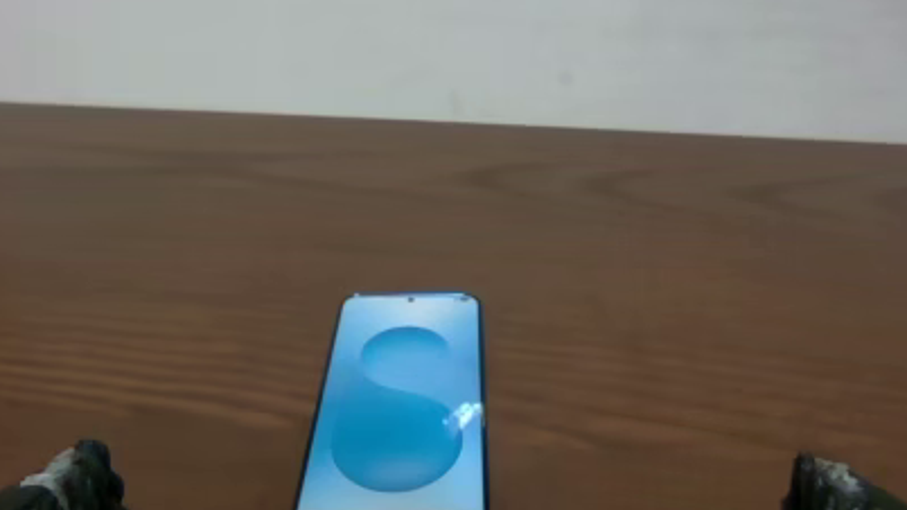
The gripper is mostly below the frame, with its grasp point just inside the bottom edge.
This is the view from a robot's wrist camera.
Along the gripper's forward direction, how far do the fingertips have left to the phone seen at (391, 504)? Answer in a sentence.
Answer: Projected onto the approach axis, the distance from the fingertips to the phone seen at (391, 504) comes to 5.4 in.
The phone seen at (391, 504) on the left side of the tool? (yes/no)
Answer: yes
